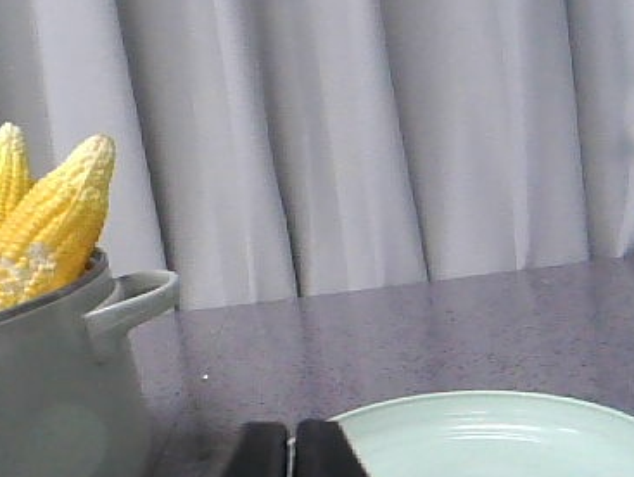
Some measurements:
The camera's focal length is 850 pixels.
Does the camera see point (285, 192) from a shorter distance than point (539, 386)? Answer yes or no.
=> no
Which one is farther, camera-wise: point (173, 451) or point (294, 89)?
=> point (294, 89)
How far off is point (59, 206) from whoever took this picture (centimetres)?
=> 42
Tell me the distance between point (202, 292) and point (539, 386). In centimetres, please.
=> 40
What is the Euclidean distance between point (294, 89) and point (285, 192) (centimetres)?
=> 10
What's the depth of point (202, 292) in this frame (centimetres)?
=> 86
